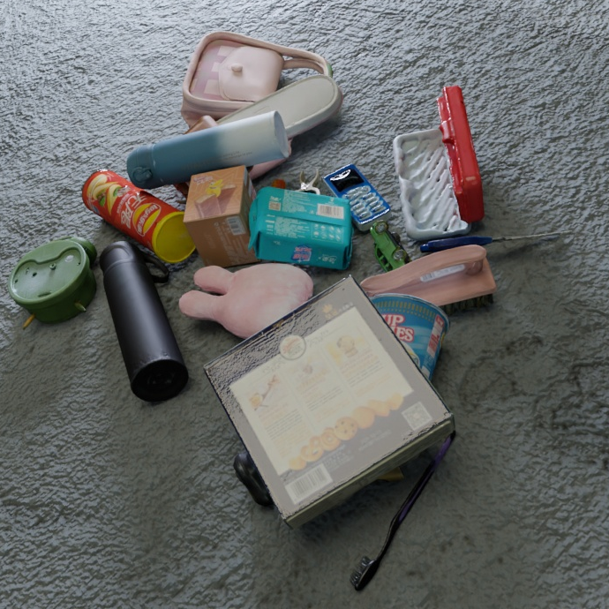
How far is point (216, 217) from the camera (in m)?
1.034
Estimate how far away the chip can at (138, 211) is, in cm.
114.5
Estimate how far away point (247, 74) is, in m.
1.242
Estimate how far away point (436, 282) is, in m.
0.878
